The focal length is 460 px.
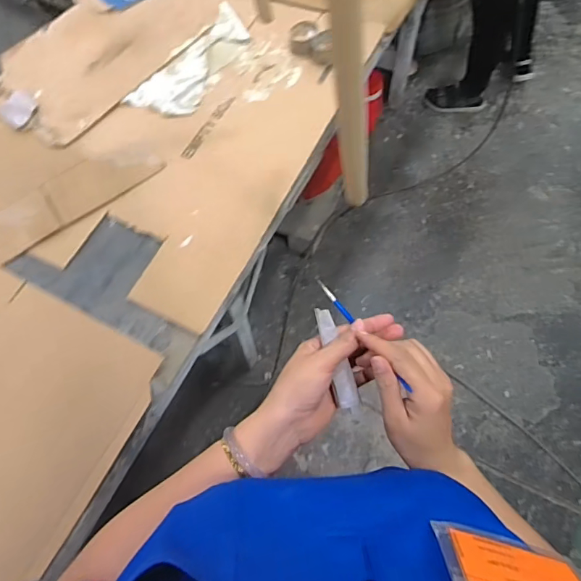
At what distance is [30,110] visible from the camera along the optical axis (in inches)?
50.65

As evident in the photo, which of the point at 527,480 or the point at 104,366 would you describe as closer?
the point at 104,366

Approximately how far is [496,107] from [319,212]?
0.93 m

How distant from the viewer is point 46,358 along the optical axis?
0.97m

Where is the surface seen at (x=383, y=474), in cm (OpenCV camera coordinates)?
(7.8, 15.5, 38.9)

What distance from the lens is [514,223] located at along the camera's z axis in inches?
70.33

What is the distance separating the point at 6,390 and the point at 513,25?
1.84 m

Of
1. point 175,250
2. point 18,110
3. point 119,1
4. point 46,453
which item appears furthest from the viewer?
point 119,1

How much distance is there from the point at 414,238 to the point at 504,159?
0.55m

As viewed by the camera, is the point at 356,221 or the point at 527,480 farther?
the point at 356,221

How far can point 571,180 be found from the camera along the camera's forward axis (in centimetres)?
187.6

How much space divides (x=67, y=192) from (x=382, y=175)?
1262mm

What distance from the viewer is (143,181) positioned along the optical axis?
119.4 cm

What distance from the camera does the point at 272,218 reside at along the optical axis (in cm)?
108.9

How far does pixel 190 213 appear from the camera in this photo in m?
1.14

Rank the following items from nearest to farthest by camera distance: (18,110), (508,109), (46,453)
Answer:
(46,453) < (18,110) < (508,109)

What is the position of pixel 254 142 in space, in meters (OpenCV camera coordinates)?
(-0.093, -0.385, 1.203)

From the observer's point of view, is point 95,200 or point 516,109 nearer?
point 95,200

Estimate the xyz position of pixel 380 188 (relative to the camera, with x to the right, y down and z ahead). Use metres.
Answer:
(0.381, -0.430, 1.960)

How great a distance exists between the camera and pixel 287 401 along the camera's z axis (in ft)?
1.46

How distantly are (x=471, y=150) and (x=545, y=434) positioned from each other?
1.14 m

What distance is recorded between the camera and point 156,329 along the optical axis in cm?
101.9

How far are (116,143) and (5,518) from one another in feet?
2.94
